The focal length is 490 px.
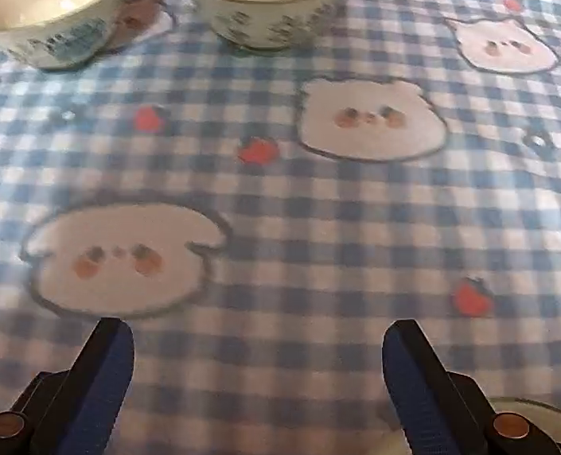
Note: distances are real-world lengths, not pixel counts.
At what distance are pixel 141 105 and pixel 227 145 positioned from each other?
0.241 feet

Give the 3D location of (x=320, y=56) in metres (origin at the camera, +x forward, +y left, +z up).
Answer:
(0.354, -0.031, 0.129)

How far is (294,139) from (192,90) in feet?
0.278

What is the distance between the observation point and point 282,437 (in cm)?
21.4

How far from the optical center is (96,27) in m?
0.302

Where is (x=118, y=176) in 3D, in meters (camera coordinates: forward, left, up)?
(0.292, 0.100, 0.031)

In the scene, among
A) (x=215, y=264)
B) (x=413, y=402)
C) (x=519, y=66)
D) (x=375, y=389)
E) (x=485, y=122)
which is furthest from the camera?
(x=519, y=66)

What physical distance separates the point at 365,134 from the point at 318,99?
4.3 centimetres

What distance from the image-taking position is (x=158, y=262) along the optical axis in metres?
0.262

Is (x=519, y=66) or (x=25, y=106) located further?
(x=519, y=66)

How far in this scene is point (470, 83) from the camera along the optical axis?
343 millimetres

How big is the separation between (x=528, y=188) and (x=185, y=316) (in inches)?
8.87

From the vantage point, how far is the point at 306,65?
1.142ft

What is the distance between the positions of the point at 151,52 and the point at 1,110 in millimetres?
128

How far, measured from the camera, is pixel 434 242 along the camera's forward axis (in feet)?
0.888

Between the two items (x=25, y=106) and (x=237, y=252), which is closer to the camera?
(x=237, y=252)

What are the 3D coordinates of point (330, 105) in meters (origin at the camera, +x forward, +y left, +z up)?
(0.326, -0.035, 0.083)

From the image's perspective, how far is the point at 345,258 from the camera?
26.5 cm

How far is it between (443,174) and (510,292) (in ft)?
0.283

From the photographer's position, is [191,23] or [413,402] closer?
[413,402]

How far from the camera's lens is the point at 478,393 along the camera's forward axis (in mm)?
85

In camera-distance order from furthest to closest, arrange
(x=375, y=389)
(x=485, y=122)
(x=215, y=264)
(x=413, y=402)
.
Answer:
(x=485, y=122) → (x=215, y=264) → (x=375, y=389) → (x=413, y=402)

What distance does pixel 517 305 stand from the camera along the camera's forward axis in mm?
249
